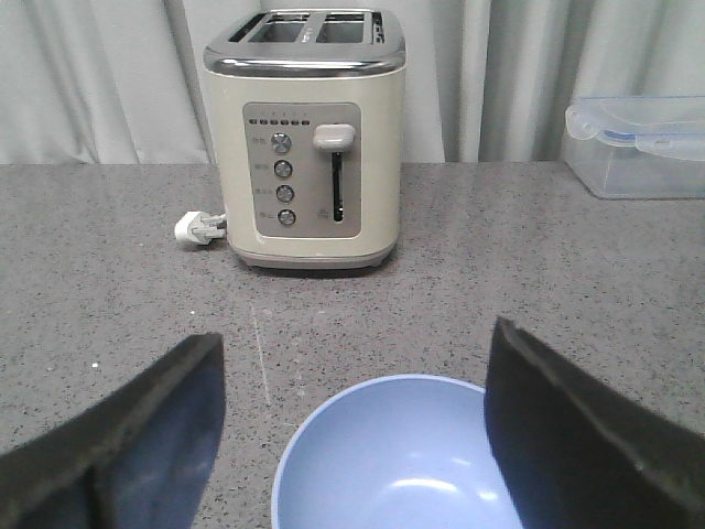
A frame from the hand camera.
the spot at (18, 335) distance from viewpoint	0.41 meters.
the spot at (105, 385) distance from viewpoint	0.36 meters.
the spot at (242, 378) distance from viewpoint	0.36 meters.
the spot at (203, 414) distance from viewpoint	0.10 meters.
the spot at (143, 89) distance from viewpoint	0.63 meters.
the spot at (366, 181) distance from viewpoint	0.41 meters.
